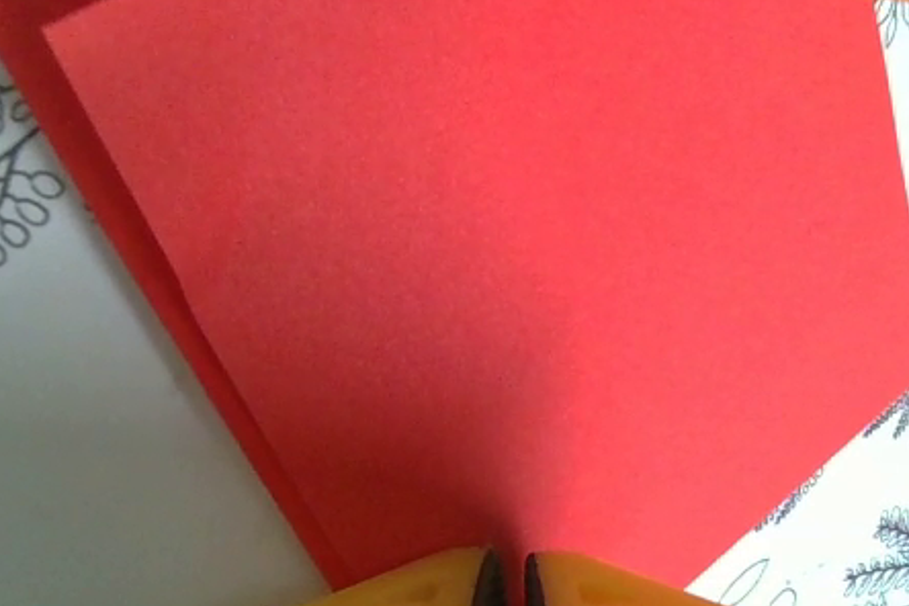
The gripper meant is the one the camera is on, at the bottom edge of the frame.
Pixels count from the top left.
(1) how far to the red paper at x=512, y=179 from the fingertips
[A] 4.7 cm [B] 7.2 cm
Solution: [A] 4.7 cm
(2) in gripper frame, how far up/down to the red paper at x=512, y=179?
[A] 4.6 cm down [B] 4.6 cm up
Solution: [B] 4.6 cm up
